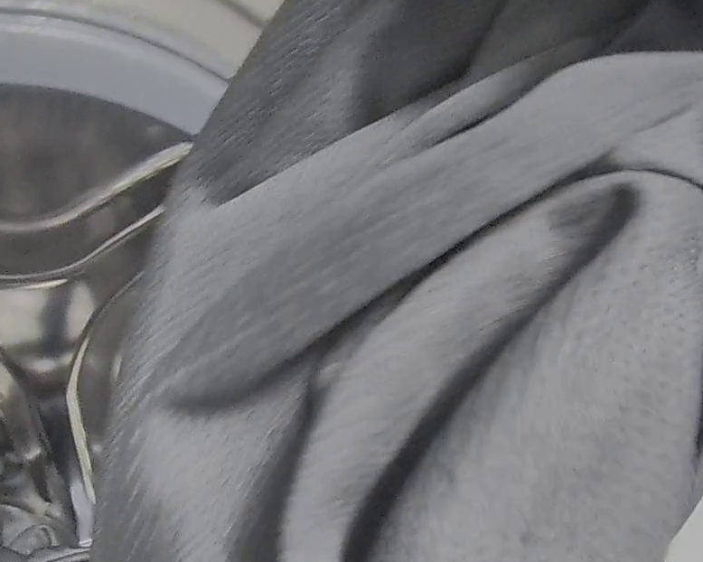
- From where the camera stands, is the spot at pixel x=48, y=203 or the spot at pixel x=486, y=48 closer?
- the spot at pixel x=486, y=48
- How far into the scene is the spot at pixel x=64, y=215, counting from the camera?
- about 14.2 inches
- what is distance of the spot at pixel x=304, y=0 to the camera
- about 3.2 inches
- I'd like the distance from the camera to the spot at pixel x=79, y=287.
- about 14.5 inches
